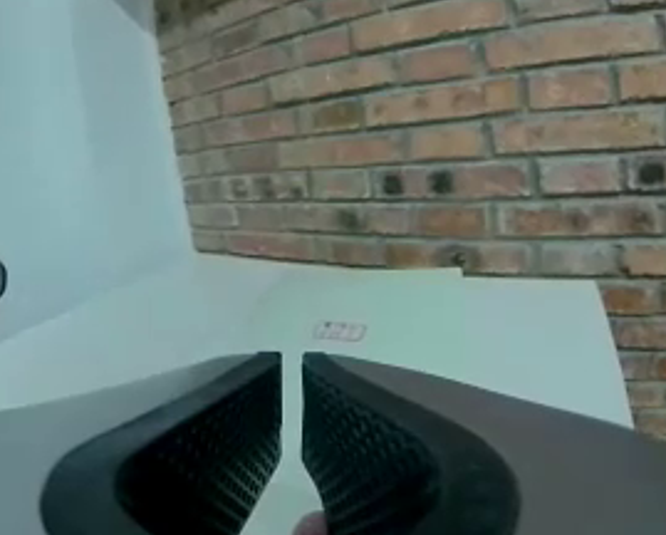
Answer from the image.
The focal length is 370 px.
1. Can you tell if point [75, 241] is more than 1.2 m away from the camera?
no
2. What distance is point [469, 134] from the camera at?
approx. 0.486 m
3. How far is point [75, 241] to point [372, 335]?
approx. 0.597 m
4. Compute the depth of the sheet at [370, 308] in camera coordinates.
approx. 0.414 m
5. the camera and point [355, 169] more than 0.4 m apart?
yes
6. In this picture, how far from the camera is point [28, 90]?
approx. 0.556 m
7. Does the camera see point [372, 335] from a shorter distance than point [102, 70]?
yes
